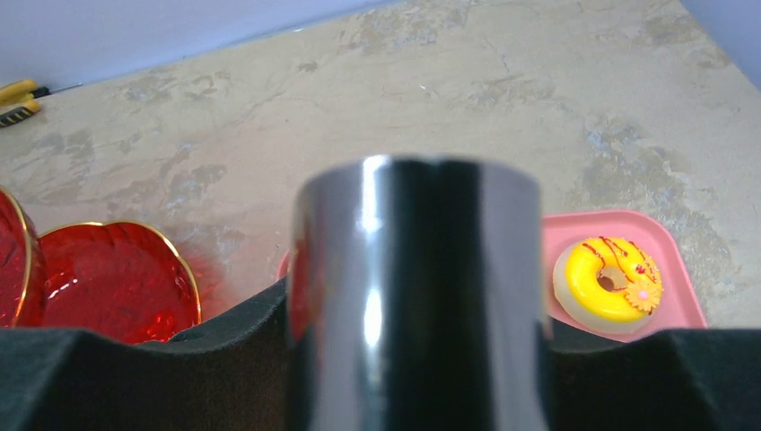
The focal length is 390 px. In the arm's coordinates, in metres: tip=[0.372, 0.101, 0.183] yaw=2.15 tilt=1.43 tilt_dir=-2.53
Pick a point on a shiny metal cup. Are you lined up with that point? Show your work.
Shiny metal cup: pixel (415, 304)
Spot straight below the gripper: (425, 352)
Gap right in the picture ≈ 0.018 m (measured parallel to the ground, though from here the point appears left of the landing spot)
Gap up in the picture ≈ -0.037 m (measured parallel to the ground, though from here the point appears above the landing spot)
Picture right, in the arm's axes = (cos(yaw), sin(yaw)) = (cos(2.15), sin(2.15)) = (-0.547, 0.837)
Picture up, in the arm's axes = (-sin(yaw), cos(yaw)) = (-0.837, -0.547)
Move = gap right × picture right + gap up × picture up = 0.018 × (-0.547, 0.837) + (-0.037) × (-0.837, -0.547) = (0.021, 0.035) m
Target = tip + move = (0.372, 0.101) + (0.021, 0.035) = (0.393, 0.136) m
Distance to move = √(0.021² + 0.035²) = 0.041 m
Lined up (within 0.02 m)? 0.041 ≥ 0.02, so no
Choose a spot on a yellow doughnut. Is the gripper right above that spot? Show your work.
Yellow doughnut: pixel (606, 274)
Spot straight below the gripper: (425, 352)
Gap right in the picture ≈ 0.130 m
Gap up in the picture ≈ 0.043 m
Picture right, in the arm's axes = (cos(yaw), sin(yaw)) = (cos(2.15), sin(2.15)) = (-0.547, 0.837)
Picture up, in the arm's axes = (-sin(yaw), cos(yaw)) = (-0.837, -0.547)
Move = gap right × picture right + gap up × picture up = 0.130 × (-0.547, 0.837) + 0.043 × (-0.837, -0.547) = (-0.107, 0.085) m
Target = tip + move = (0.372, 0.101) + (-0.107, 0.085) = (0.265, 0.186) m
Distance to move = √((-0.107)² + 0.085²) = 0.137 m
Lined up (within 0.02 m)? 0.137 ≥ 0.02, so no
